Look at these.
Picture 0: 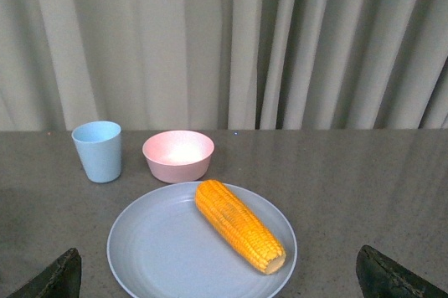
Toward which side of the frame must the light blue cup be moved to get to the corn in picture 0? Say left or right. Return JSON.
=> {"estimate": "right"}
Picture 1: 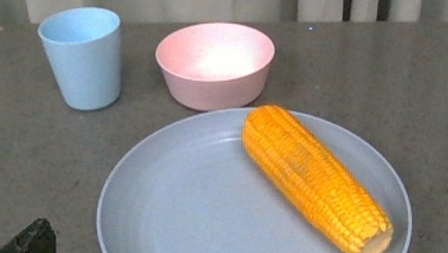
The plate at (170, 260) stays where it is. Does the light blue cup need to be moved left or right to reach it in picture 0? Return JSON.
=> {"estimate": "right"}
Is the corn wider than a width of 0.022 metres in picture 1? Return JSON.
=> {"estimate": true}
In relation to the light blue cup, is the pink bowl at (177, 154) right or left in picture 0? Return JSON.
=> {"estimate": "right"}
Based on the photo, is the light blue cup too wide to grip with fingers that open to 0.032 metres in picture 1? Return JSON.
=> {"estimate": true}
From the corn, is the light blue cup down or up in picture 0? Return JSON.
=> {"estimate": "up"}
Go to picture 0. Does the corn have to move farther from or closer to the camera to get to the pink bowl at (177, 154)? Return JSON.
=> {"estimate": "farther"}
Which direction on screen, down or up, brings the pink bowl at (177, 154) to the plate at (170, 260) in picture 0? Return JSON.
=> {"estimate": "down"}
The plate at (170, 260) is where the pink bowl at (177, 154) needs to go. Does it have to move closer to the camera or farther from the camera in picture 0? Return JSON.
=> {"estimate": "closer"}
